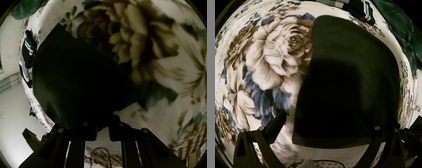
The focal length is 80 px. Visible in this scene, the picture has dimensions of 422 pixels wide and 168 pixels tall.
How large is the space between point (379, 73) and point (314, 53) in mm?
147

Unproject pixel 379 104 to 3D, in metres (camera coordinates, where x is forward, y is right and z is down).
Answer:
(0.122, 0.121, 0.034)

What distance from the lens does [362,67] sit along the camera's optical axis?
0.13 metres

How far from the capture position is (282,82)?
5.55 inches

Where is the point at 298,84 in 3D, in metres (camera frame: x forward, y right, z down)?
(0.142, -0.037, -0.007)

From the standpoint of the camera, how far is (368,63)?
0.438 feet

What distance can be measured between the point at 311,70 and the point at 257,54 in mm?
136

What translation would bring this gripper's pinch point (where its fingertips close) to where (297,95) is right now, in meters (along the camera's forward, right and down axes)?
(0.009, -0.038, -0.020)

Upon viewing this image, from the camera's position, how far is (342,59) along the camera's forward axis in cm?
13.7

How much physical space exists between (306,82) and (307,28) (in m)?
0.14

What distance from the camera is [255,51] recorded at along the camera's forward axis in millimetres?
128

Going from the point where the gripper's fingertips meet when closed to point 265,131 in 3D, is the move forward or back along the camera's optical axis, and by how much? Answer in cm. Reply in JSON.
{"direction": "back", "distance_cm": 7.0}

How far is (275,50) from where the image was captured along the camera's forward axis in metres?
0.14

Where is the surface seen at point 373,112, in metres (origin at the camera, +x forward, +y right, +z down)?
(0.121, 0.104, 0.047)

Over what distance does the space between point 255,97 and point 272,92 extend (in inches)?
1.70

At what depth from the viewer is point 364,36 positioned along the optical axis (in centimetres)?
13.9

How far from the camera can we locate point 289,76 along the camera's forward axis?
0.471ft

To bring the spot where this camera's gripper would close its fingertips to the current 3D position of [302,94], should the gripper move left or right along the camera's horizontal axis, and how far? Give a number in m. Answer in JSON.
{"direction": "left", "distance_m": 0.028}

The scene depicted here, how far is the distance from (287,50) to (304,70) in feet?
0.19

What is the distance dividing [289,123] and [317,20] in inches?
9.85

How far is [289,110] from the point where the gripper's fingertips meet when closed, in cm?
5.5

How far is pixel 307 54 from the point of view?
0.503 feet
